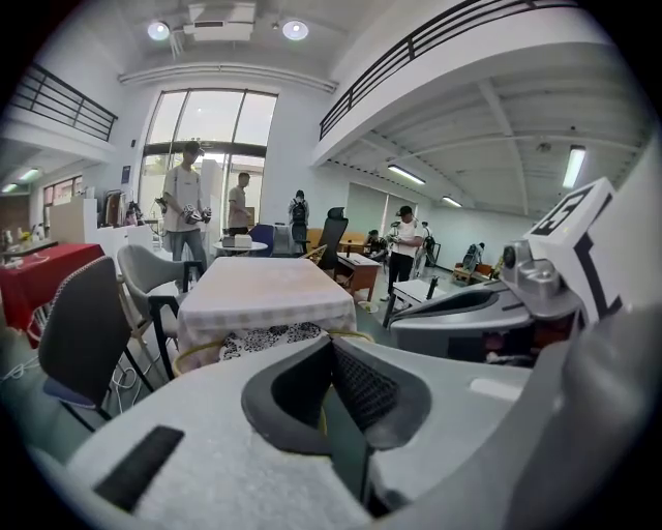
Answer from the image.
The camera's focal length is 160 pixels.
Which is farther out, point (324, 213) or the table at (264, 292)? Point (324, 213) is farther.
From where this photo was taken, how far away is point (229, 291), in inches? About 20.4 inches.
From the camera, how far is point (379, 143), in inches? It's roughly 95.7 inches from the lens.
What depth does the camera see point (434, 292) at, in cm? Estimated at 127.2 centimetres.
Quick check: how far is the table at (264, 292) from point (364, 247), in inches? Approximately 152.1 inches.
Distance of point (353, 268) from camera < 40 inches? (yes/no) No.
